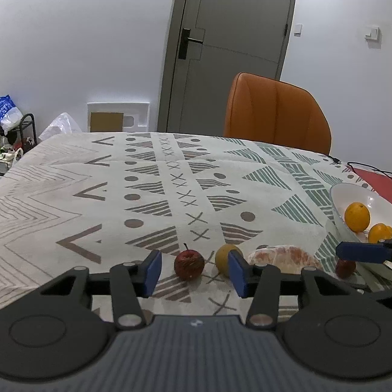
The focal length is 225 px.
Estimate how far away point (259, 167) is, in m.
0.374
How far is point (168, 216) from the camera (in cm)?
23.2
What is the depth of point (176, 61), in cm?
135.0
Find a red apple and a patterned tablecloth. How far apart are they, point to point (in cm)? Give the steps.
Red apple: pixel (189, 264), depth: about 17.5 cm
Patterned tablecloth: pixel (167, 180), depth: about 29.9 cm
Difference in the image plane: about 8.5 cm
Depth difference = 29.9 - 17.5 = 12.4 cm
Total distance = sqrt(difference in the image plane^2 + depth difference^2) = sqrt(8.5^2 + 12.4^2) = 15.0 cm
